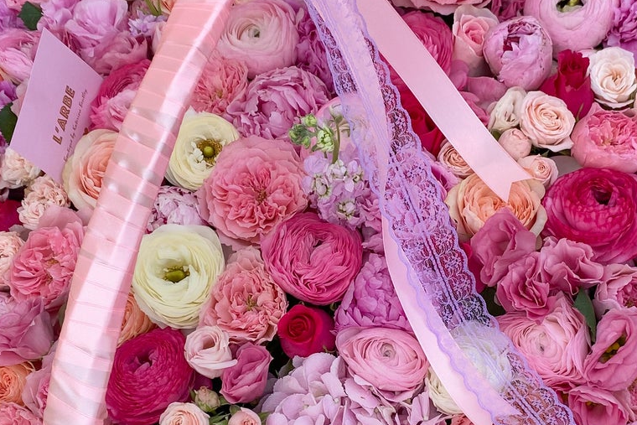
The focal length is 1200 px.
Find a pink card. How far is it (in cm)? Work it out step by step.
Pixel: (54, 106)
Opposite edges: (42, 168), (65, 46)
Span in pixels = √((65 − 42)² + (168 − 46)²) = 124 px
Actual span ≈ 8.2 cm
Depth = focal length × actual span ÷ span in pixels = 1200 × 8.2 ÷ 124 = 79.4 cm
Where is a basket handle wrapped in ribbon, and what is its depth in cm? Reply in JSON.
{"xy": [380, 158], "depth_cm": 72.0}
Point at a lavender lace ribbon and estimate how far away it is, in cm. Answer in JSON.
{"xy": [430, 222], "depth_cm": 71.1}
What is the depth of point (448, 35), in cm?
79.6
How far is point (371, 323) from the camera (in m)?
0.739
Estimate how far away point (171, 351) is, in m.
0.746
